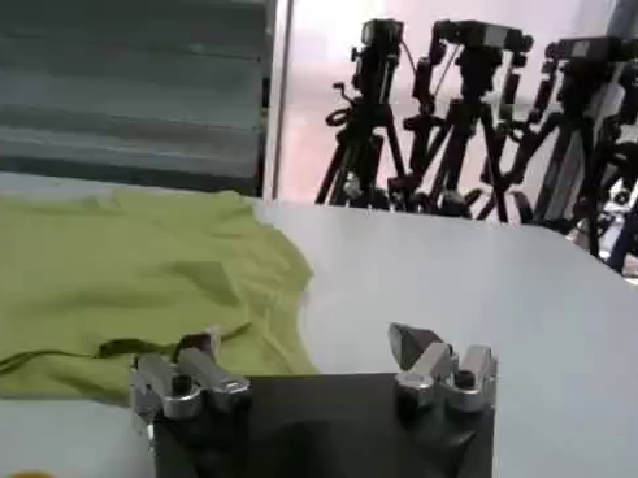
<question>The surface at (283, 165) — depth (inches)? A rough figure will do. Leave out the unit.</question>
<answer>55</answer>
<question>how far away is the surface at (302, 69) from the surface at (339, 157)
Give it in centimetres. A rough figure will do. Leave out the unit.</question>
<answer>31</answer>
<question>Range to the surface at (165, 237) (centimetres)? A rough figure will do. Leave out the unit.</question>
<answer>41</answer>
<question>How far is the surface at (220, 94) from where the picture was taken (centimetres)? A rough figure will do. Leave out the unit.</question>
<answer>126</answer>
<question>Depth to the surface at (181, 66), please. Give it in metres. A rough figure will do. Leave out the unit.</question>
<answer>1.23</answer>
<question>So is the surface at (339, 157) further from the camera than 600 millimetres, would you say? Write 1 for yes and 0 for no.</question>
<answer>1</answer>
